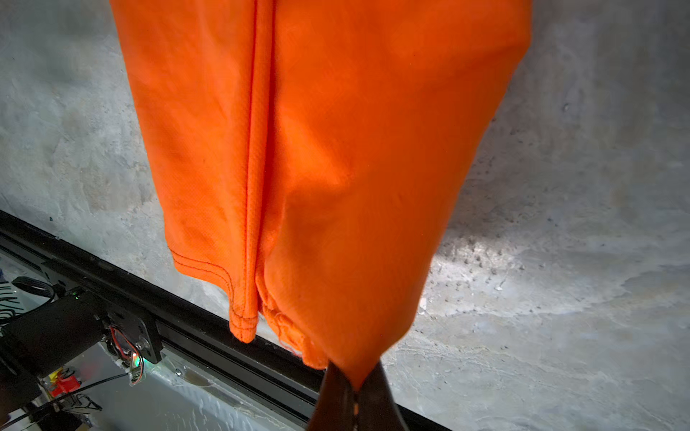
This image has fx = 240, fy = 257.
Comparing the cloth @ (317, 131) with the spot at (266, 224), the nearer to the camera is the cloth @ (317, 131).
Straight-line distance, the cloth @ (317, 131) to the spot at (599, 84): 102 millimeters.
The camera sees the spot at (324, 142) at a depth of 103 millimeters.
The distance between the lens and the spot at (78, 118) is 196 millimeters.
Along the camera's viewing axis, the spot at (119, 23) is 129 millimeters out.
The z-distance from the camera to the spot at (599, 84) is 83 millimeters.
